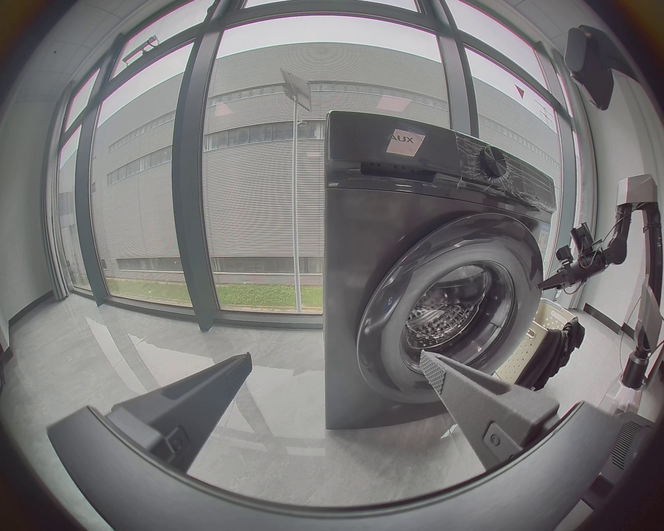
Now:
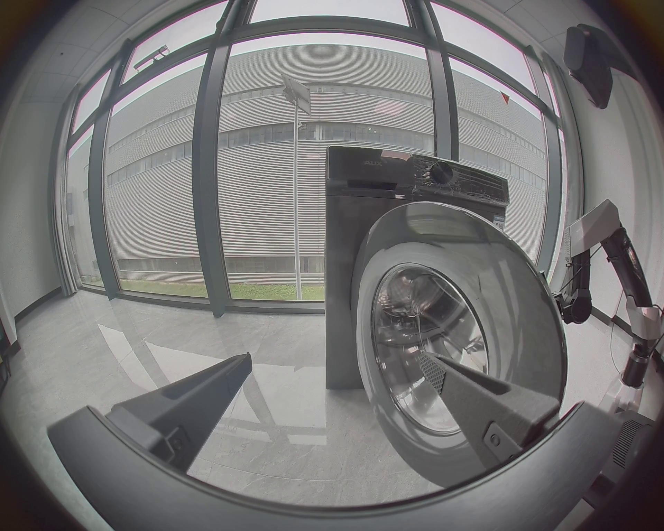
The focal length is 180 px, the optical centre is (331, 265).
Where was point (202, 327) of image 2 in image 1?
[188, 342]
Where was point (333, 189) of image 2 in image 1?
[335, 174]
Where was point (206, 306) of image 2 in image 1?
[193, 317]
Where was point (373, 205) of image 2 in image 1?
[401, 205]
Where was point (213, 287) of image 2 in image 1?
[198, 297]
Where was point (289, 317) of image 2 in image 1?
[284, 333]
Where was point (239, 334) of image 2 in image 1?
[226, 353]
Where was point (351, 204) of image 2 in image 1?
[367, 201]
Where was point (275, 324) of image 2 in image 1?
[268, 341]
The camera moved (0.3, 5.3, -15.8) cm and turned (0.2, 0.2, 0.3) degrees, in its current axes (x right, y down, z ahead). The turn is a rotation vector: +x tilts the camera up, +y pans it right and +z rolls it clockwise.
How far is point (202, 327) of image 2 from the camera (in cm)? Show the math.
In image 1: (188, 342)
Lens distortion: too large to triangulate
Estimated depth ≈ 95.9 cm
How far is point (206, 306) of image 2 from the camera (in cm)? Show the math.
In image 1: (193, 317)
Lens distortion: too large to triangulate
Estimated depth ≈ 113.6 cm
